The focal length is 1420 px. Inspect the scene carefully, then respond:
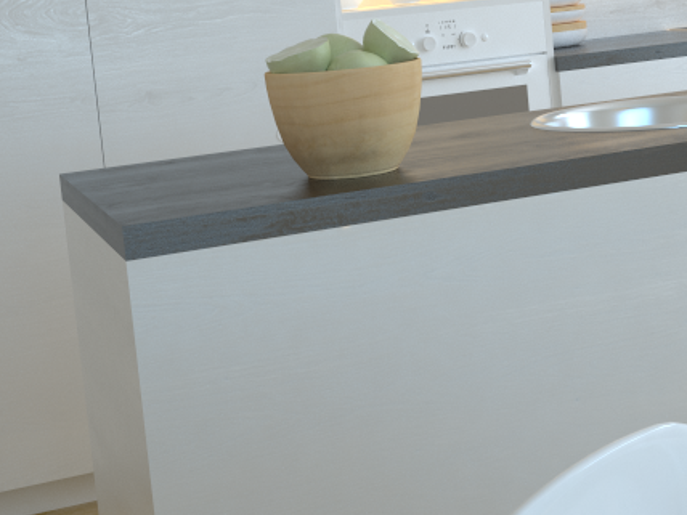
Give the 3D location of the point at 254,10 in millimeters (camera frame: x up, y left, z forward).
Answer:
(602, 218, 3462)

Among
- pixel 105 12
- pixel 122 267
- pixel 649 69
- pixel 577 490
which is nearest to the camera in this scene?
pixel 577 490

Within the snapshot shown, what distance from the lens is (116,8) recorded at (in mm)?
3365

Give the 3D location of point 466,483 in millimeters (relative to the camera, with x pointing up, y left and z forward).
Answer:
(-281, -155, 1813)

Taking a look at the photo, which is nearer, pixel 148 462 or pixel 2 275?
pixel 148 462

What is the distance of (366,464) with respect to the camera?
69.6 inches

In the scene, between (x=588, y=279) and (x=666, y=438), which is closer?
(x=666, y=438)

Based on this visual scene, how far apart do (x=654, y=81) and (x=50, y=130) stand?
160 cm

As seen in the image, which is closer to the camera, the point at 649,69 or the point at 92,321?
the point at 92,321

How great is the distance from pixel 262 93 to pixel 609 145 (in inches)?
68.2

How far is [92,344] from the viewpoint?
81.7 inches

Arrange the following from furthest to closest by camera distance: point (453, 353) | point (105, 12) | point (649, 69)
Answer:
point (649, 69), point (105, 12), point (453, 353)

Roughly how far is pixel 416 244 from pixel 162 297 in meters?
0.31

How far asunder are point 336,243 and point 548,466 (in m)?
0.41

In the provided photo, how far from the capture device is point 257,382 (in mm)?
1710

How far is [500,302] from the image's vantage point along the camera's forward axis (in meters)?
1.79

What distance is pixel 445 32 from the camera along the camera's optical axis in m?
3.64

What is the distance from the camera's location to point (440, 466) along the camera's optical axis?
1.80 meters

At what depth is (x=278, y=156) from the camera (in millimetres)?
2137

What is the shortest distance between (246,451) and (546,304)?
414 mm

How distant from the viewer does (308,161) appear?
5.98ft

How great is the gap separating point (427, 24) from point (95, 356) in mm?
1814

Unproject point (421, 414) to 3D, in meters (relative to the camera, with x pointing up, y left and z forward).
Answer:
(-0.19, -0.10, 1.78)
